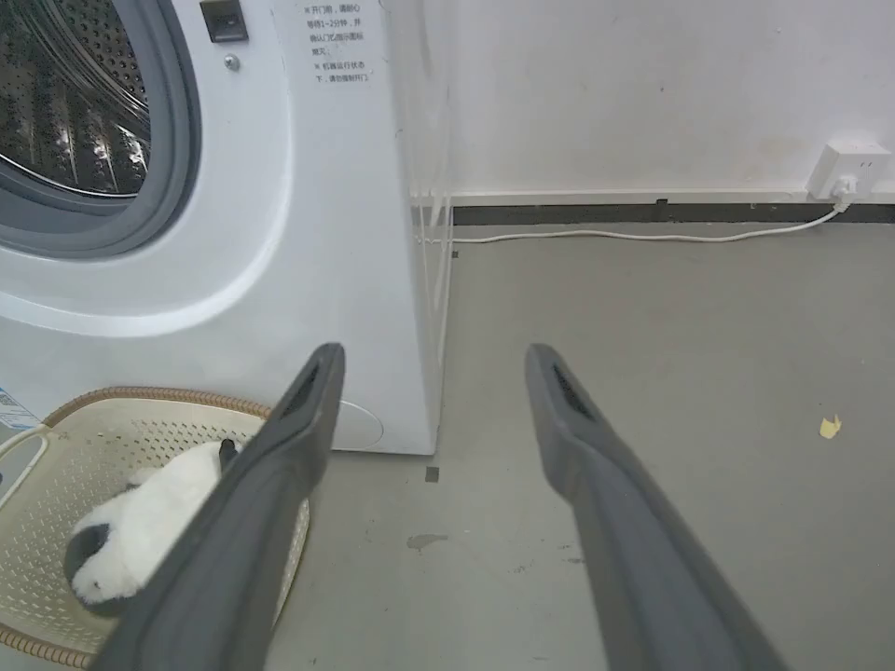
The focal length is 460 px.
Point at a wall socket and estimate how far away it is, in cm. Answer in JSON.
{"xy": [854, 159], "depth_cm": 72.7}
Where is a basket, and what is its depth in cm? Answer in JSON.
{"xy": [120, 430], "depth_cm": 52.7}
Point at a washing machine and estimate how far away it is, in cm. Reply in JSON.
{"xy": [141, 197], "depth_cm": 34.2}
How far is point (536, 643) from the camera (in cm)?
43.4
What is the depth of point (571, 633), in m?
0.44
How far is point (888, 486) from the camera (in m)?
0.50
